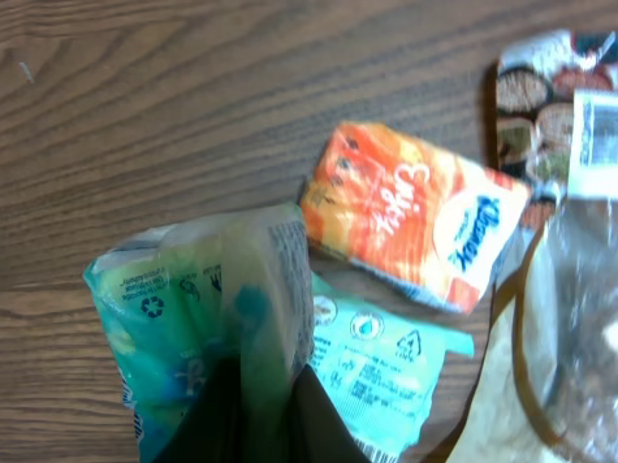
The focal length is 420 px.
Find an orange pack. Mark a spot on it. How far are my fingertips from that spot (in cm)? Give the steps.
Where the fingertips would meet: at (258, 385), depth: about 9.5 cm
Orange pack: at (411, 212), depth: about 15.9 cm
Ahead = object depth - fingertip depth = 15.9 - 9.5 = 6.4 cm
Right of the fingertips: about 5.7 cm
Down from the fingertips: about -4.2 cm
Total distance = sqrt(ahead^2 + right^2 + down^2) = sqrt(6.4^2 + 5.7^2 + (-4.2)^2) = 9.5 cm
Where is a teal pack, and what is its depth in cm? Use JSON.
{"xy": [380, 350], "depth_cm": 14.9}
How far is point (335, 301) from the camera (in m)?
0.16
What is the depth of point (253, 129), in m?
0.19
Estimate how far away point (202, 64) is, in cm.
19.9
